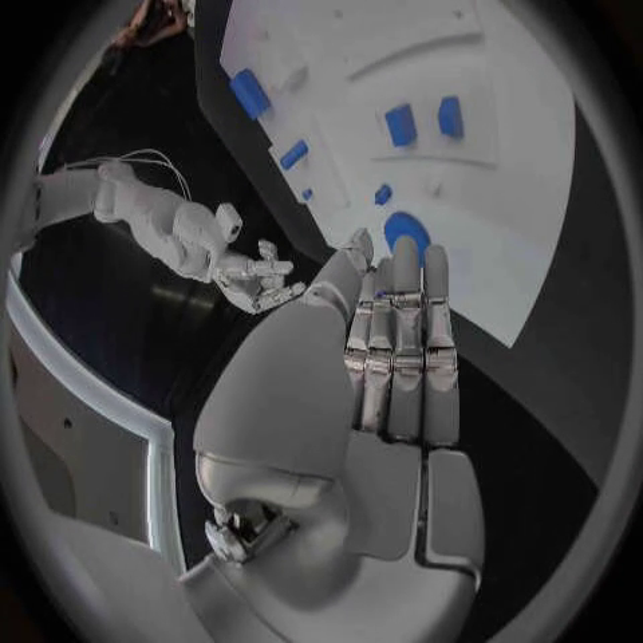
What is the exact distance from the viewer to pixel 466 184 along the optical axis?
0.310 feet

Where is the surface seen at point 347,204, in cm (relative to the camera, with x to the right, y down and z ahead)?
(3.7, -13.5, 23.6)

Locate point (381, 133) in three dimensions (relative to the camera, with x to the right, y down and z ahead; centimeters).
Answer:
(5.3, -13.5, 12.1)

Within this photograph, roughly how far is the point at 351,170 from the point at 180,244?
0.944ft

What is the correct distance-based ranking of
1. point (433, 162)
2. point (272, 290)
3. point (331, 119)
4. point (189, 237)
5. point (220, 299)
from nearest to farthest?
1. point (433, 162)
2. point (331, 119)
3. point (189, 237)
4. point (272, 290)
5. point (220, 299)

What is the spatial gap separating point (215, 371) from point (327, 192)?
4.629 feet

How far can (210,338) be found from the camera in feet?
4.39

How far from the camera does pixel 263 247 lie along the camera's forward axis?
1.000ft

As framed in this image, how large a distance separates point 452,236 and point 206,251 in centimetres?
35.9

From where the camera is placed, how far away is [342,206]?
24.9cm

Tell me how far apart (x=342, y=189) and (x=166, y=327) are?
1508mm

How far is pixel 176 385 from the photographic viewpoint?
4.269 ft

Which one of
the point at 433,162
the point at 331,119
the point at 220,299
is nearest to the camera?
the point at 433,162

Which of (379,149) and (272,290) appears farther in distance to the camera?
(272,290)

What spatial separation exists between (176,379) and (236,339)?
2.416 feet

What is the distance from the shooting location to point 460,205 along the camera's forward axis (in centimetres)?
11.2

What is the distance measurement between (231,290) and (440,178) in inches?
12.50

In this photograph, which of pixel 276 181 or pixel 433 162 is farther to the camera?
pixel 276 181

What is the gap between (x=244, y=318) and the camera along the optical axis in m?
1.32

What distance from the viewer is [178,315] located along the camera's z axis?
1.12 m

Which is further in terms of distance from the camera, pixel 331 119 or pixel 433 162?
pixel 331 119

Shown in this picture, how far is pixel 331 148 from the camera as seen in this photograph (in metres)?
0.18

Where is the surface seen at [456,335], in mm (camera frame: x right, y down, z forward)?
(212, 17, 237)
